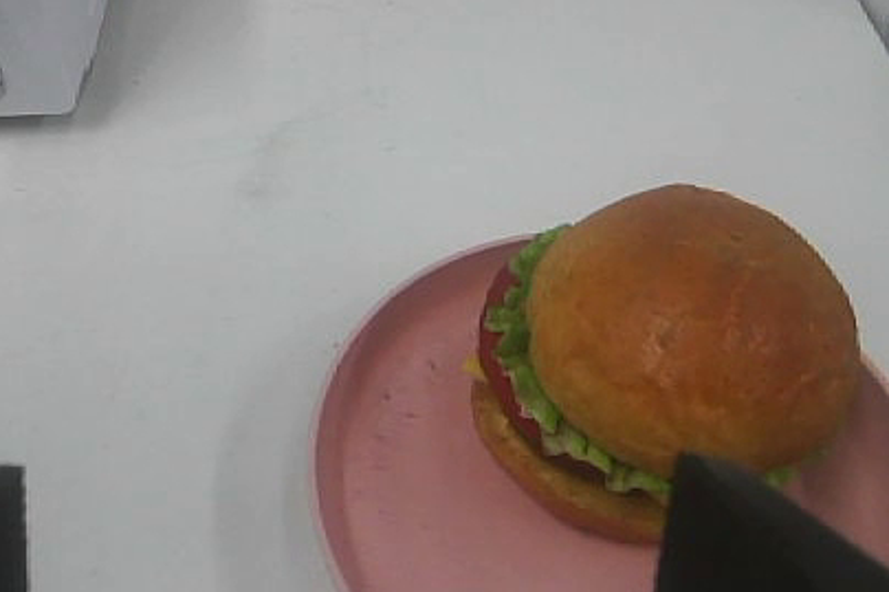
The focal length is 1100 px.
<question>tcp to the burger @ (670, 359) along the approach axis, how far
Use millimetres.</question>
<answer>Something like 187 mm.</answer>
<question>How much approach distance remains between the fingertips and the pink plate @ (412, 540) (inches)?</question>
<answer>Looks like 8.7 in.</answer>
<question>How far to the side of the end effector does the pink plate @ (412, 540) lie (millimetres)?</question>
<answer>Just about 29 mm to the right.</answer>
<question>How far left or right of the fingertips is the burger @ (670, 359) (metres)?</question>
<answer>0.100 m to the right, more or less.</answer>
